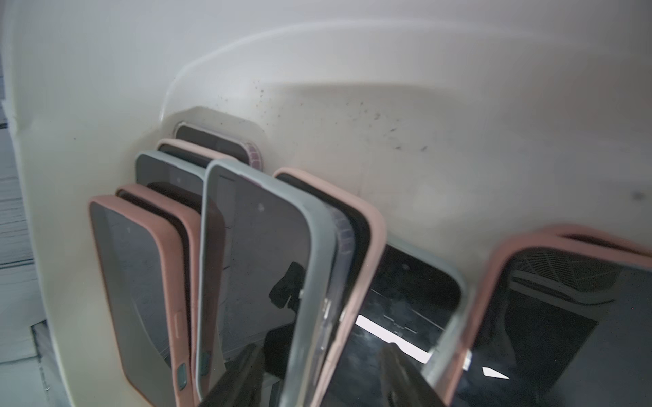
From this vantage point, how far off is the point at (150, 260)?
0.117 metres.

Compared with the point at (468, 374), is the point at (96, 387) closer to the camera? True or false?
False.

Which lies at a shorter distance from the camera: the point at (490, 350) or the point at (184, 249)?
The point at (490, 350).

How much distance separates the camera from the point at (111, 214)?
0.124 metres.

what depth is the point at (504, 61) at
0.088 metres.

